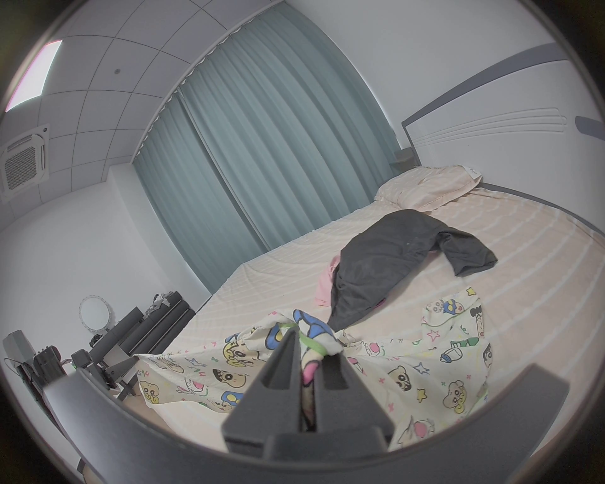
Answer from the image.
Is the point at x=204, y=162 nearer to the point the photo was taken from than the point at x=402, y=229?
nope
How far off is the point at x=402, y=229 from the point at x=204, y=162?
That's roughly 2.07 m.
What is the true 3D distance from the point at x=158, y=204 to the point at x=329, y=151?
Somewhere around 2.66 m.
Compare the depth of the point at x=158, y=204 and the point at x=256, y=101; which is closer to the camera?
That's the point at x=256, y=101.
